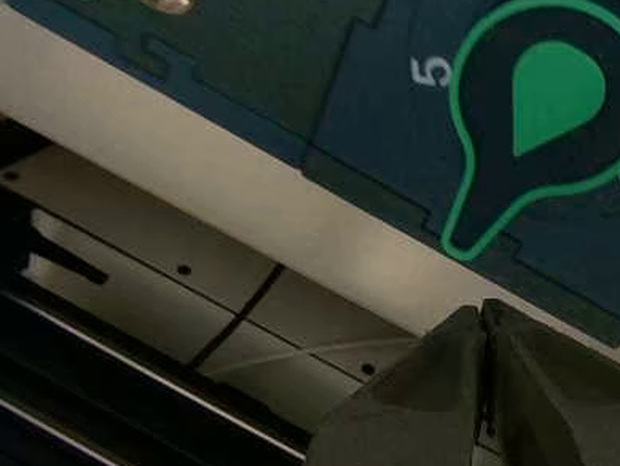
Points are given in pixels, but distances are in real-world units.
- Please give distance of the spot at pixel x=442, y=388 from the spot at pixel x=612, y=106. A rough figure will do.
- 0.07 metres
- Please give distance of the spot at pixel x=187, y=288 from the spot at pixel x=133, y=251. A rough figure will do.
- 0.05 metres
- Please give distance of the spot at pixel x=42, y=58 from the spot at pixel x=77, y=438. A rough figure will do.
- 0.18 metres
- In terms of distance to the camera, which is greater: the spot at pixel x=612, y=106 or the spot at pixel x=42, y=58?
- the spot at pixel x=42, y=58
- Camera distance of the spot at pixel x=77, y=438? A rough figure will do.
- 0.35 metres
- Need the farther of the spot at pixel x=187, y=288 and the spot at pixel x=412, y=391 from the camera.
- the spot at pixel x=187, y=288
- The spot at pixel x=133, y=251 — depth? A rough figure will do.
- 0.50 metres
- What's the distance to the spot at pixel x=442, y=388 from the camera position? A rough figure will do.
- 0.09 metres
